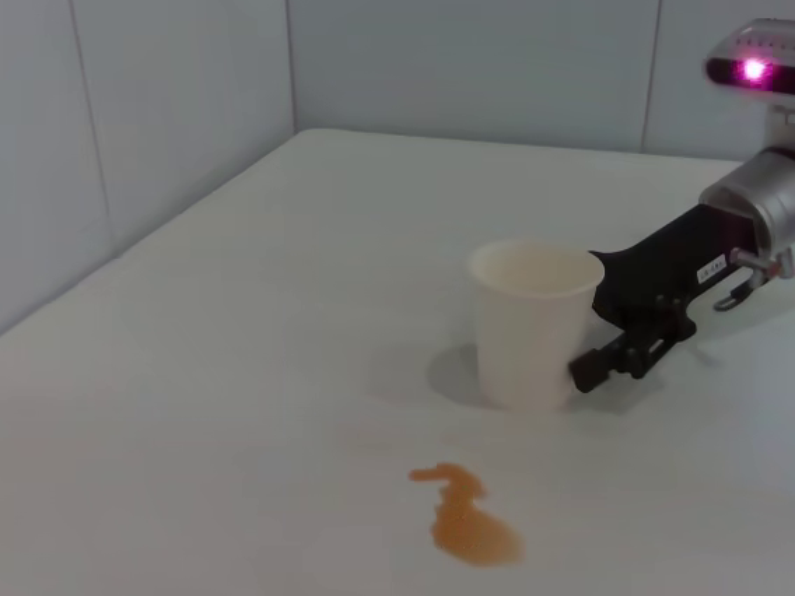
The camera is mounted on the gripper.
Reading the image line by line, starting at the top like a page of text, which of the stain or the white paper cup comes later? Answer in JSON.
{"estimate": "the stain"}

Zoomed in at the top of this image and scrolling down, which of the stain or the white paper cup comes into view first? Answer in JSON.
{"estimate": "the white paper cup"}

